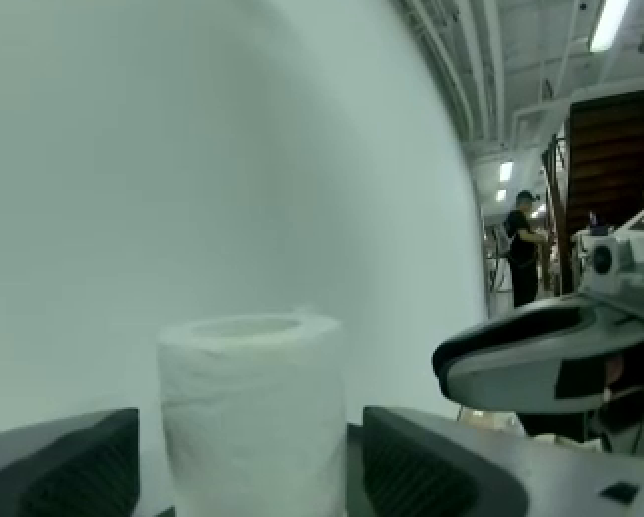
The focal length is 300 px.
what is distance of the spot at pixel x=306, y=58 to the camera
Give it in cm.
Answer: Roughly 31.1 cm.
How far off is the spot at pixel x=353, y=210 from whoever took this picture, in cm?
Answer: Roughly 35.7 cm.
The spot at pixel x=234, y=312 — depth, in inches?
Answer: Roughly 6.9 in.
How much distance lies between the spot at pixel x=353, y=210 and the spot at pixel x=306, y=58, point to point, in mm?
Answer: Roughly 184 mm.
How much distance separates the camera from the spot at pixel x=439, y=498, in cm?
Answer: Roughly 5.3 cm.
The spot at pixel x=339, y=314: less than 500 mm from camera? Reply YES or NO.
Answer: YES.
